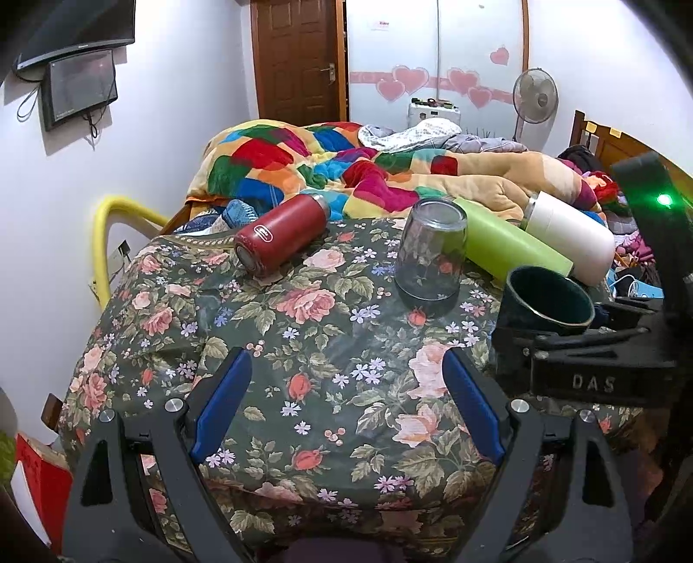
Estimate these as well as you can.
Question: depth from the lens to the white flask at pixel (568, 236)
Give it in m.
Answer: 0.235 metres.

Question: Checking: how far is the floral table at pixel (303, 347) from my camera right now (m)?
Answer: 0.229 metres.

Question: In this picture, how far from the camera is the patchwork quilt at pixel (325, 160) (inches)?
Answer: 32.4 inches.

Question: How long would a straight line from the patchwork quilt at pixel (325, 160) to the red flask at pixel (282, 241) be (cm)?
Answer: 64.4 centimetres.

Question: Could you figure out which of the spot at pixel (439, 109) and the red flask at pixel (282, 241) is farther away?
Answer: The spot at pixel (439, 109).

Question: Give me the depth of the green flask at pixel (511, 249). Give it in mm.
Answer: 233 millimetres.

